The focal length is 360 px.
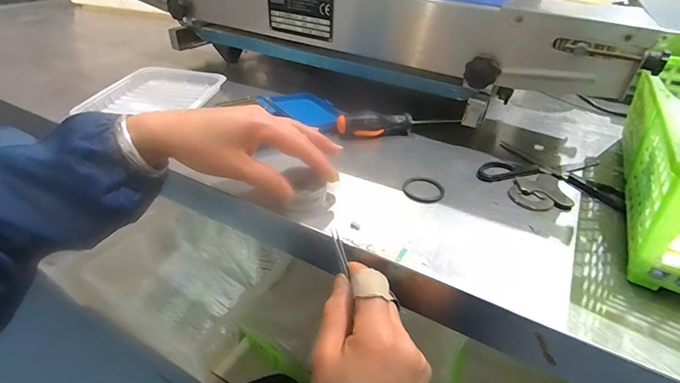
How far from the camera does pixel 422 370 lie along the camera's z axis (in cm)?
24.6

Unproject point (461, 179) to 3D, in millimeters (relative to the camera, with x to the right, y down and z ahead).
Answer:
(132, -13, 388)

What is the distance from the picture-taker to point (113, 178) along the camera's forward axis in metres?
0.280

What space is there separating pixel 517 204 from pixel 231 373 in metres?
0.694

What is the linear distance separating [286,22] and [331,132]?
0.197m

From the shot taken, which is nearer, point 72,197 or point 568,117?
point 72,197

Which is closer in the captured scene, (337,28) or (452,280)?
(452,280)

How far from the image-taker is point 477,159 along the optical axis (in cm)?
42.0

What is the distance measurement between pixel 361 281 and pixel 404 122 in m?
0.259

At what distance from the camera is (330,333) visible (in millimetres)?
255

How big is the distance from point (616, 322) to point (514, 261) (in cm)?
7.6

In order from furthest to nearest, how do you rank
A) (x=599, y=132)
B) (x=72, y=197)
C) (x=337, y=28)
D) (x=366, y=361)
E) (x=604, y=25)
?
(x=337, y=28) → (x=599, y=132) → (x=604, y=25) → (x=72, y=197) → (x=366, y=361)

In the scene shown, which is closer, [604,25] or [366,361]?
[366,361]

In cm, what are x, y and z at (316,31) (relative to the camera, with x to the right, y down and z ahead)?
(-3.3, -22.8, 50.9)

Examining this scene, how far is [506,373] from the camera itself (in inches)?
30.66

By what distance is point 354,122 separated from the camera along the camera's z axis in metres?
0.438

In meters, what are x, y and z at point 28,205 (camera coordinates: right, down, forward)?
(-0.243, 0.011, 0.278)

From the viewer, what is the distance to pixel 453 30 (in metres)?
0.726

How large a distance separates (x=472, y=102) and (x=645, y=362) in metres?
0.302

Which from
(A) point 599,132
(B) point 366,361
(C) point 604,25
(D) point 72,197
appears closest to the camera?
(B) point 366,361

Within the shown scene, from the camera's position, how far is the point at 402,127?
0.458 m

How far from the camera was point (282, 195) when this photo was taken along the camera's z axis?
31.7 cm
